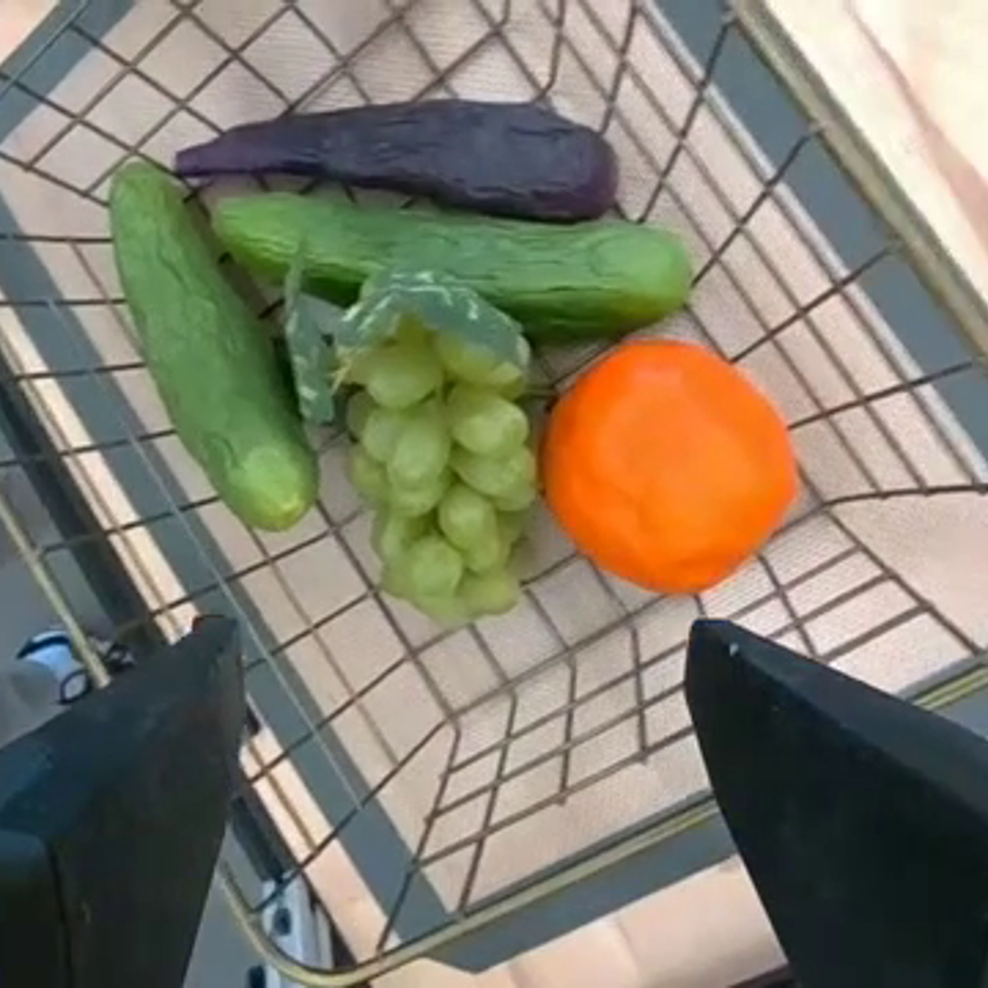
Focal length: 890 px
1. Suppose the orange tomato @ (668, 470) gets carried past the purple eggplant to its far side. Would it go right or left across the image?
left
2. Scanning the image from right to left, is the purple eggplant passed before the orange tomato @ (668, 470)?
no
